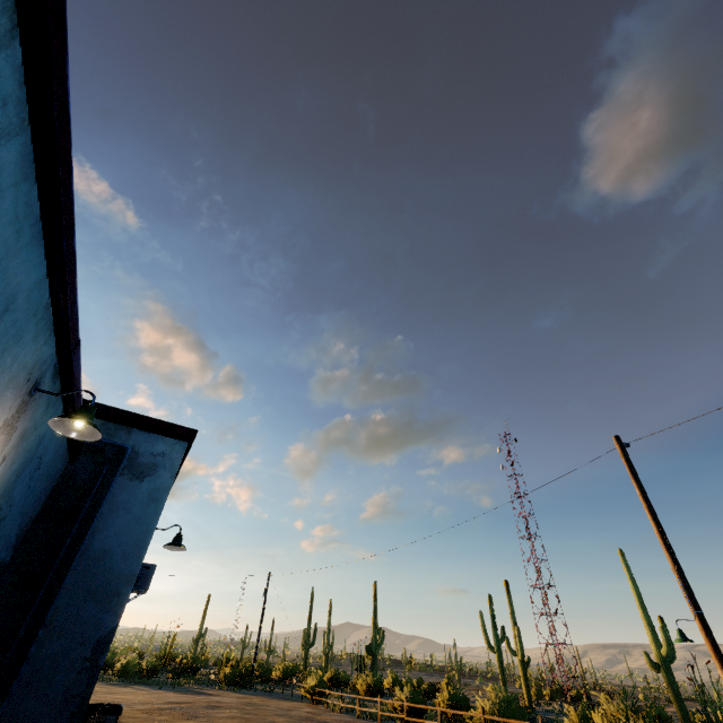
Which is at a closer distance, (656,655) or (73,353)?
(73,353)

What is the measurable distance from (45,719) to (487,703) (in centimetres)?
1499

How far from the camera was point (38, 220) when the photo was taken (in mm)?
2604

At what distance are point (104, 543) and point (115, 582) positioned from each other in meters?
0.59

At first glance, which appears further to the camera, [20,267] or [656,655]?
[656,655]

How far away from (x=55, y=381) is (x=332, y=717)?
21581mm

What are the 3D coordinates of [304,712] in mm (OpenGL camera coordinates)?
(-2920, -17951, -18500)

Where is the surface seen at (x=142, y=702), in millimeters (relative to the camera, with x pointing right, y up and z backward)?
(-10214, -15914, -16891)

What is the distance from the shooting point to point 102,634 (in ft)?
16.4

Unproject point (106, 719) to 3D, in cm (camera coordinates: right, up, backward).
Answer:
(-451, -634, -641)

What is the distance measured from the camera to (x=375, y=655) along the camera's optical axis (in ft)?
119

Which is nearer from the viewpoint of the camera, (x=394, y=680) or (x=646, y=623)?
(x=646, y=623)

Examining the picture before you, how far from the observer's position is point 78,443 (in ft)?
18.5

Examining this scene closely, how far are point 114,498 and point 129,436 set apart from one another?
109 cm

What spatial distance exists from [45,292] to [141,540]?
4461 millimetres

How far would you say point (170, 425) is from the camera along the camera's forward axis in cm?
689

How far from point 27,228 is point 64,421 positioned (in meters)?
1.98

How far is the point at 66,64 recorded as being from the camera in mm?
2115

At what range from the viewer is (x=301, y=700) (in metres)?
25.9

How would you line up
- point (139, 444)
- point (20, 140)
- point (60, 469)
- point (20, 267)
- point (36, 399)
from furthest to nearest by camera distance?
point (139, 444) > point (60, 469) > point (36, 399) > point (20, 267) > point (20, 140)

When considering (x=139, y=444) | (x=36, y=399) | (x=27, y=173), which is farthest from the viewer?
(x=139, y=444)

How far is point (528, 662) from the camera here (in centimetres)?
3359

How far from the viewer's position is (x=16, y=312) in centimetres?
278
